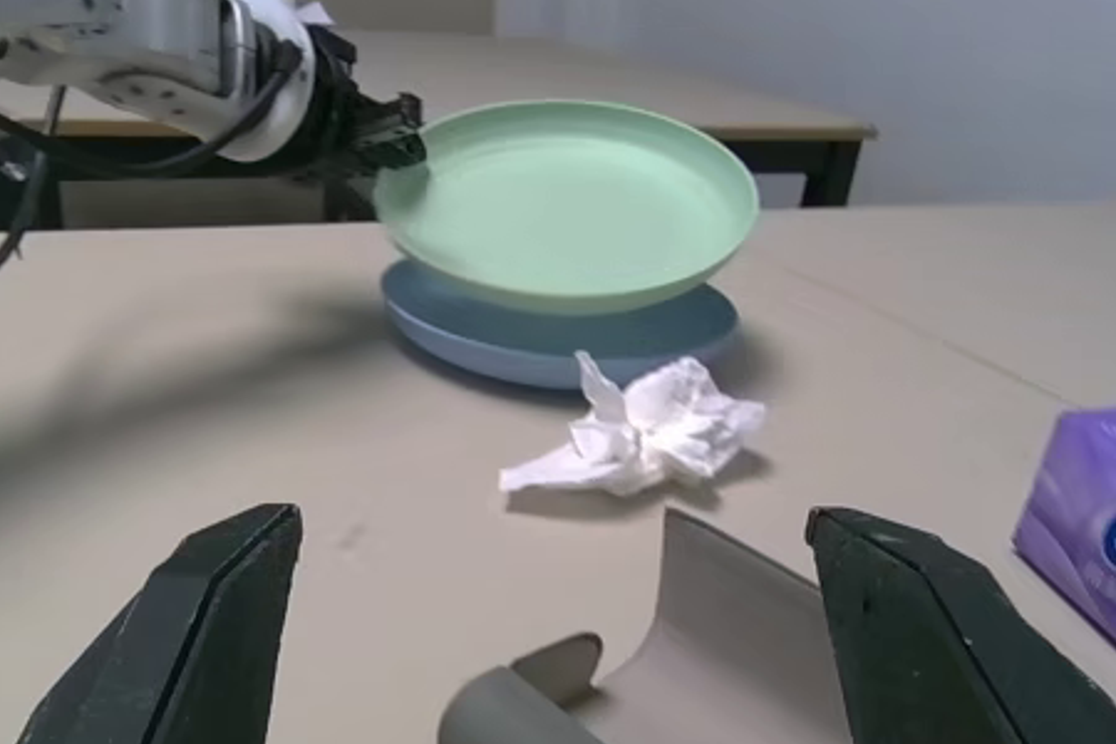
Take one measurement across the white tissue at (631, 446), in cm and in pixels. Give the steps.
Real span ≈ 4.6 cm
Opposite edges: (631, 495), (633, 383)
Span in the image = √((633 - 631)² + (495 - 383)²) = 112 px
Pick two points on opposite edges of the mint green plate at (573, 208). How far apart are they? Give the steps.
Real span ≈ 19.1 cm
Opposite edges: (375, 208), (757, 208)
Span in the image = 757 - 375 = 382 px
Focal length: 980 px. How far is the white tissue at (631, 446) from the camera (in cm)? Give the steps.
Depth = focal length · real span / span in the image = 980 · 4.6 / 112 = 40.2 cm
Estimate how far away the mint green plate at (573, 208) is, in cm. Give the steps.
Depth = focal length · real span / span in the image = 980 · 19.1 / 382 = 49.0 cm
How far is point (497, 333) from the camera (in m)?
0.494
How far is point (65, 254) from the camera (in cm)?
59.2
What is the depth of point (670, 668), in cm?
28.6
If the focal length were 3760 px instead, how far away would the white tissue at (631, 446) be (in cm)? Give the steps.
Depth = focal length · real span / span in the image = 3760 · 4.6 / 112 = 154.4 cm
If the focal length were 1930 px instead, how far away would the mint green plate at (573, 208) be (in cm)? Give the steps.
Depth = focal length · real span / span in the image = 1930 · 19.1 / 382 = 96.5 cm
